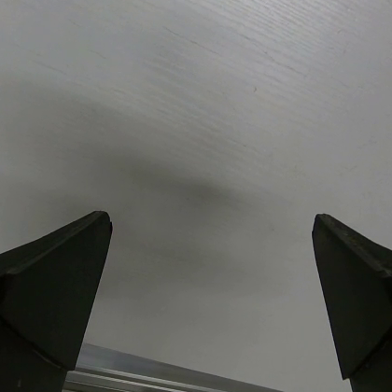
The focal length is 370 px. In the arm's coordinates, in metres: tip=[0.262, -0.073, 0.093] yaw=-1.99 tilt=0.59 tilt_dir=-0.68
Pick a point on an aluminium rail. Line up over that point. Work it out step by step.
Aluminium rail: pixel (174, 380)
Spot straight below the gripper: (192, 166)
Offset right in the image ≈ -0.019 m
Offset up in the image ≈ -0.177 m
Image right, in the arm's axes = (cos(yaw), sin(yaw)) = (cos(-1.99), sin(-1.99)) = (-0.407, -0.913)
Image up, in the arm's axes = (-sin(yaw), cos(yaw)) = (0.913, -0.407)
Move = offset right × image right + offset up × image up = -0.019 × (-0.407, -0.913) + (-0.177) × (0.913, -0.407) = (-0.154, 0.089) m
Goal = tip + move = (0.262, -0.073) + (-0.154, 0.089) = (0.108, 0.016) m
Distance to move = √((-0.154)² + 0.089²) = 0.178 m
Already lined up (within 0.02 m)? 0.178 ≥ 0.02, so no
